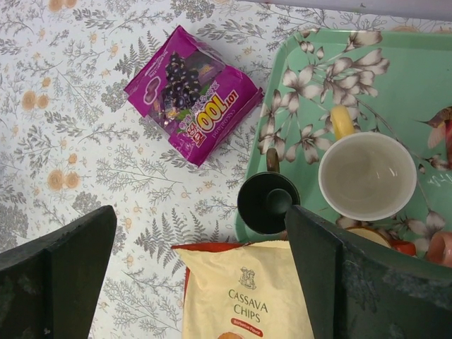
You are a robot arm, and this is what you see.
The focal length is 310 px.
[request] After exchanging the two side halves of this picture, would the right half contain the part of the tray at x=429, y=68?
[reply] No.
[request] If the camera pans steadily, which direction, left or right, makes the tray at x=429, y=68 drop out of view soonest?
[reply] Left.
